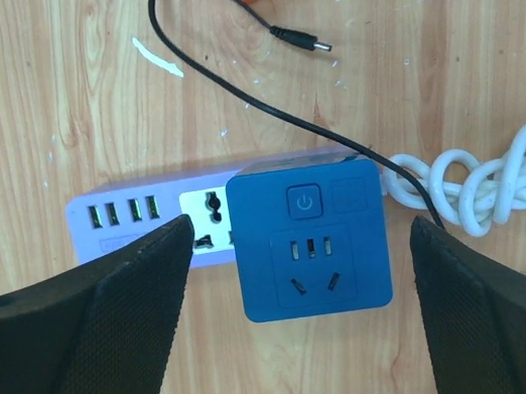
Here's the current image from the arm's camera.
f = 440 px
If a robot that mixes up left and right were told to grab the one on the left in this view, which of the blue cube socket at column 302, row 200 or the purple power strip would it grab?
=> The blue cube socket
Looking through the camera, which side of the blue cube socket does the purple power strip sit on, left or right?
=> Left
